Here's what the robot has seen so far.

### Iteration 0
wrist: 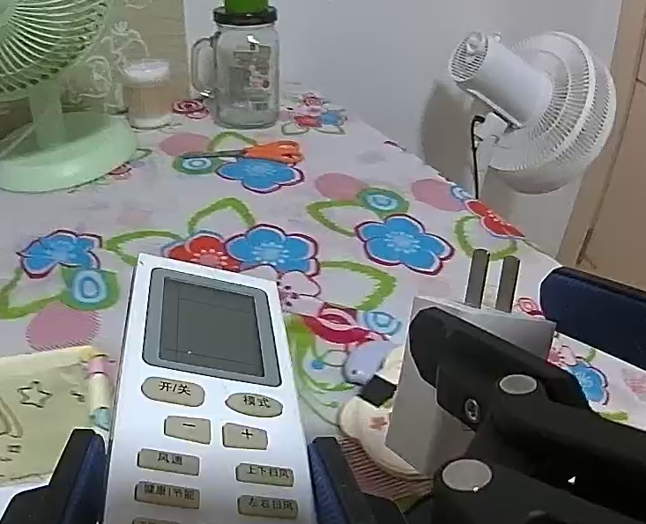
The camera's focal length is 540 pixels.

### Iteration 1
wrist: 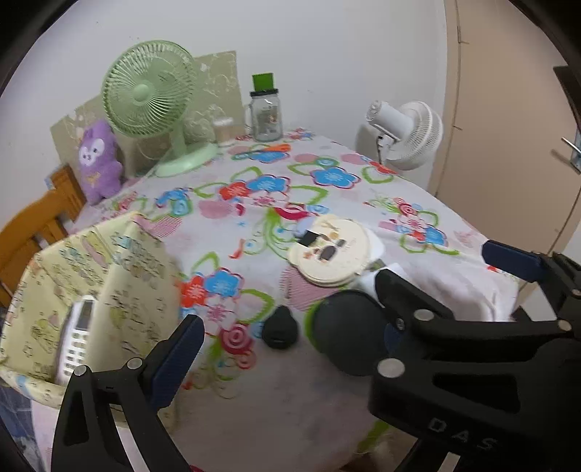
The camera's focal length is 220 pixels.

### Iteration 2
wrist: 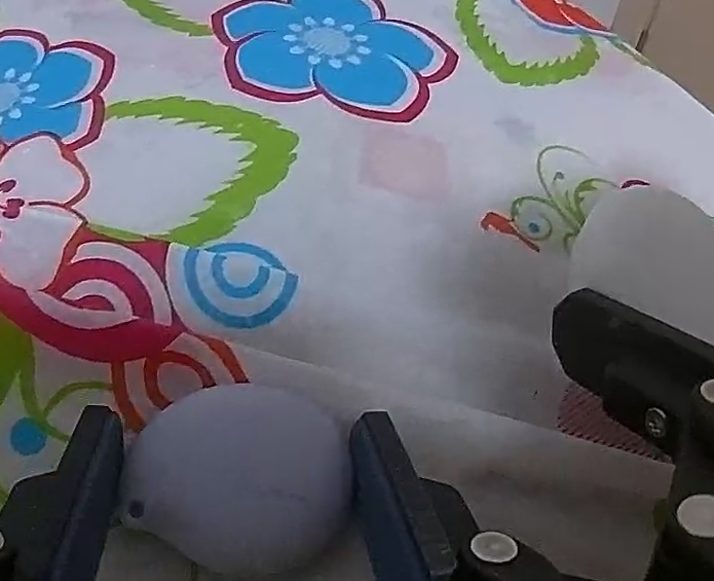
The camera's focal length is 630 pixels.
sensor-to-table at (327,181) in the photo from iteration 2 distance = 169 millimeters
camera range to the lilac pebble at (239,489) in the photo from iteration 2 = 109 millimeters
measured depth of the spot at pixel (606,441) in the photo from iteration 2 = 136 millimeters
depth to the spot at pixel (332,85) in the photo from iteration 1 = 598 millimeters
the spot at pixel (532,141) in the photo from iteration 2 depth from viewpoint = 191 millimeters
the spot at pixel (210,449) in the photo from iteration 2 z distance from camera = 111 millimeters
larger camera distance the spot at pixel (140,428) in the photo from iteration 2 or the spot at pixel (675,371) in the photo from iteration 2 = the spot at pixel (140,428) in the photo from iteration 2
